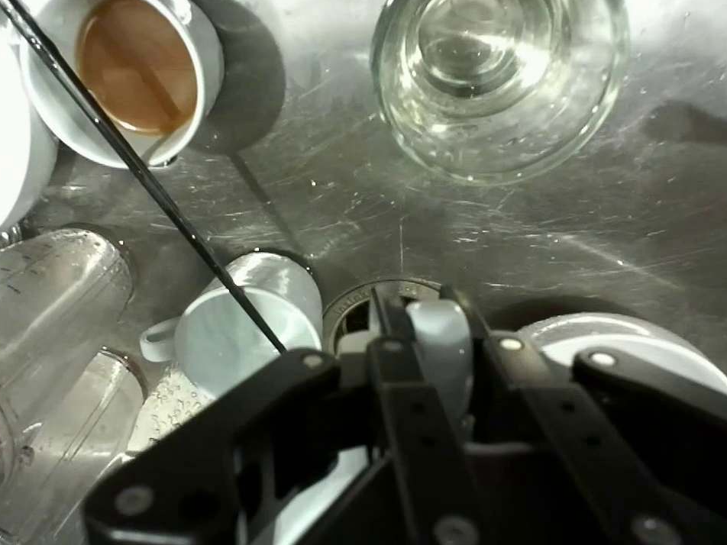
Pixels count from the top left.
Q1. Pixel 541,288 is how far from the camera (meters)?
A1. about 0.378 meters

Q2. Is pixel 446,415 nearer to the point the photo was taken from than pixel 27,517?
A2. yes

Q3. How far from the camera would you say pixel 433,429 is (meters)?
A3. about 0.093 meters

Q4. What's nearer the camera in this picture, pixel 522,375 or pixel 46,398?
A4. pixel 522,375

